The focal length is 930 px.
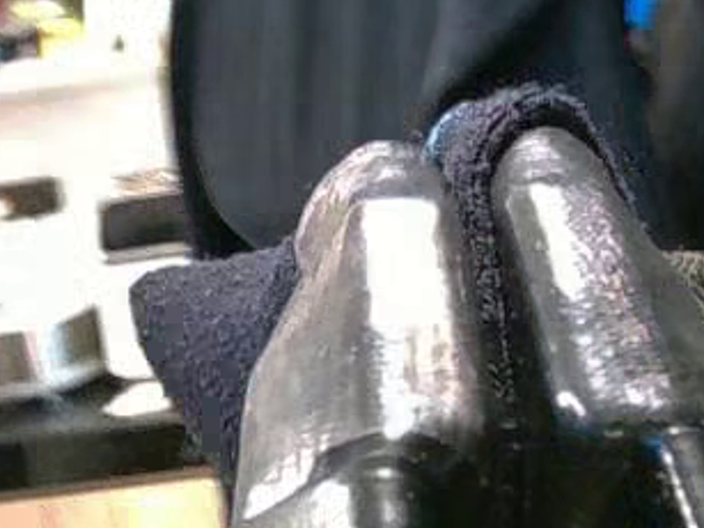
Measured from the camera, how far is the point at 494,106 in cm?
8.1

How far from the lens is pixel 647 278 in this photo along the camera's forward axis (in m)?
0.063

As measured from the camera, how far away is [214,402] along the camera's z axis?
10.3 centimetres

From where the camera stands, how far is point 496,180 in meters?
0.075

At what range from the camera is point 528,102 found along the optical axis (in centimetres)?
8.1

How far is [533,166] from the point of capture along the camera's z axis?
0.072m

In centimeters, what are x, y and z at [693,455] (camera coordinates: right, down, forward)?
(2.0, 1.1, 5.4)

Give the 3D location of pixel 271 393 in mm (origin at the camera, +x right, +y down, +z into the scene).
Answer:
(-5, 9, 63)

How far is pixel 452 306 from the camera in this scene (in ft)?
0.198

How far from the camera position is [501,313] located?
0.222ft

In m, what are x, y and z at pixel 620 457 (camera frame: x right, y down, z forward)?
(0.016, 0.012, 0.055)

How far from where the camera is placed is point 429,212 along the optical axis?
0.067 m
